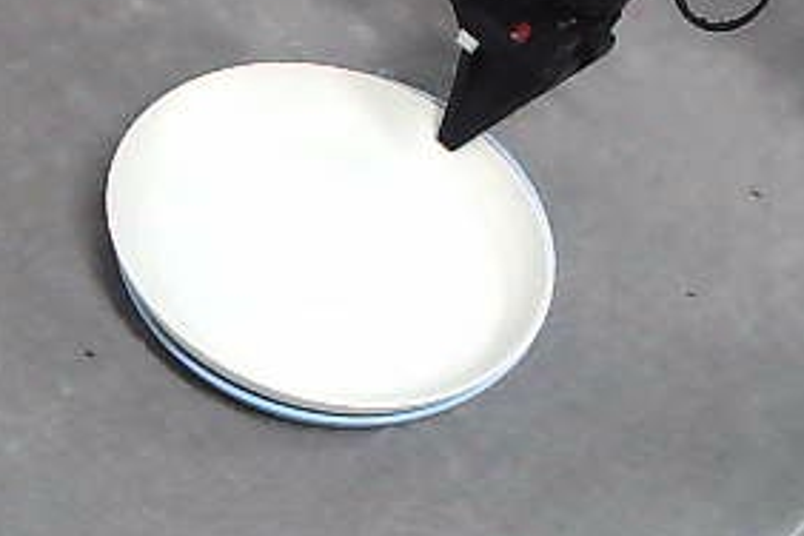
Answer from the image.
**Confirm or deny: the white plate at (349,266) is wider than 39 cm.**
no

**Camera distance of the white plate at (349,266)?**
The depth is 584 mm.

